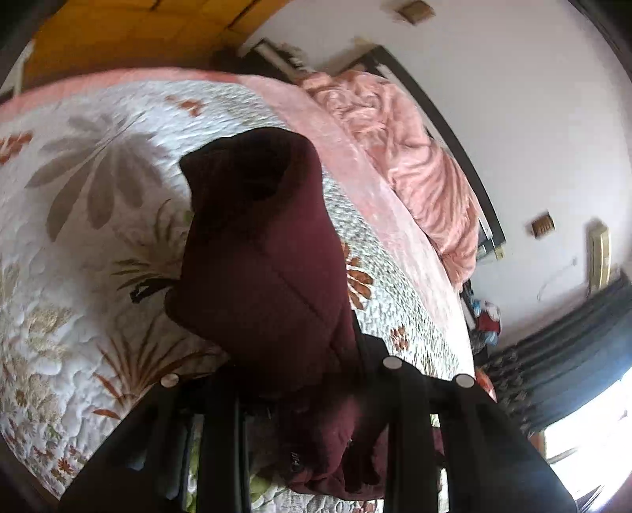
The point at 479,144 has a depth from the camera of 1427 mm.
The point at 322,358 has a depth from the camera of 81 mm.
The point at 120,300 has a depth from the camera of 145 mm.
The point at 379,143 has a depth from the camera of 1044 mm.
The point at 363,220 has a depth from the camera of 604 mm.
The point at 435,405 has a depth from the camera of 63 mm.
